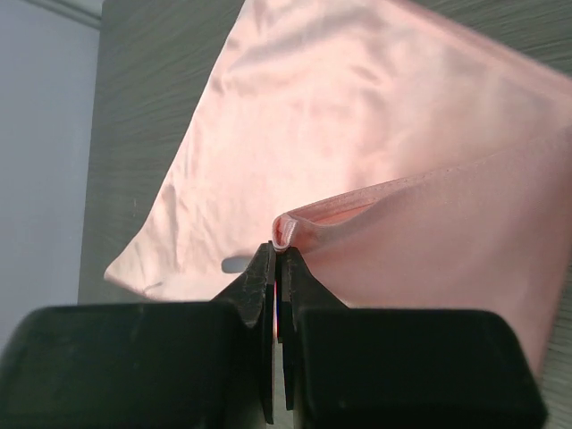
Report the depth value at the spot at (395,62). 21.4 cm
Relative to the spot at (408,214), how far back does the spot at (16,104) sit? 44.6 cm
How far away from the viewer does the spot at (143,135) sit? 48.7 cm
